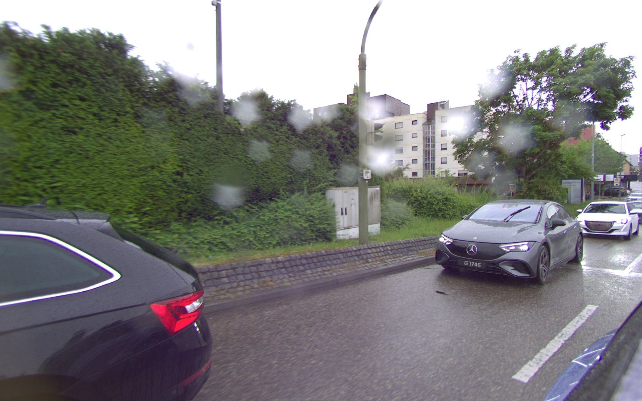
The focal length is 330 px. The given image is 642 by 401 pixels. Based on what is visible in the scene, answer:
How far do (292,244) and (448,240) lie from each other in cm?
325

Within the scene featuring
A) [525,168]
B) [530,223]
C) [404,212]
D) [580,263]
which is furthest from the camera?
[525,168]

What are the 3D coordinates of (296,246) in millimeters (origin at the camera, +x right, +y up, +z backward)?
(-411, -962, -6645)

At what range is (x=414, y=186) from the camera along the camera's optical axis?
14442 mm

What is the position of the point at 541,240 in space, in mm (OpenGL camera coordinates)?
(4062, -758, -5995)

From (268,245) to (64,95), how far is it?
4169 millimetres

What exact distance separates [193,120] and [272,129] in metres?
2.11

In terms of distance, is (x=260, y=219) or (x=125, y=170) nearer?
(x=125, y=170)

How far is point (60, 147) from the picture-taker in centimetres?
469

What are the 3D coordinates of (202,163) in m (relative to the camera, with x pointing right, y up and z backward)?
(-2.19, 0.61, -6.36)

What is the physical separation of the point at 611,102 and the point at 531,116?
3.77m

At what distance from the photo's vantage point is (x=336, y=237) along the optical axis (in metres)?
8.40

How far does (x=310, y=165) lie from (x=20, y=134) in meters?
5.79

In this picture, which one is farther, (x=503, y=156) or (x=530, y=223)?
(x=503, y=156)

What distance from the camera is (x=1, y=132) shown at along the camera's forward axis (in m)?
4.29

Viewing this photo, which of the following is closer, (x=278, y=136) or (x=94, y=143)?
(x=94, y=143)

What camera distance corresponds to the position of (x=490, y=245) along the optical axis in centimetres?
603

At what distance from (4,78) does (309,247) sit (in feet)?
17.8

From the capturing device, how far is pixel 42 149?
15.0ft

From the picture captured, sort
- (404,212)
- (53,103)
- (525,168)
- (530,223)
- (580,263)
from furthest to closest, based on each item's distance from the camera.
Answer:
(525,168) → (404,212) → (580,263) → (530,223) → (53,103)

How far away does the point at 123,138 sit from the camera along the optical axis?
5.36 metres

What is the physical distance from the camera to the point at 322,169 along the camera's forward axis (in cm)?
924

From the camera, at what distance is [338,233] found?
894 cm
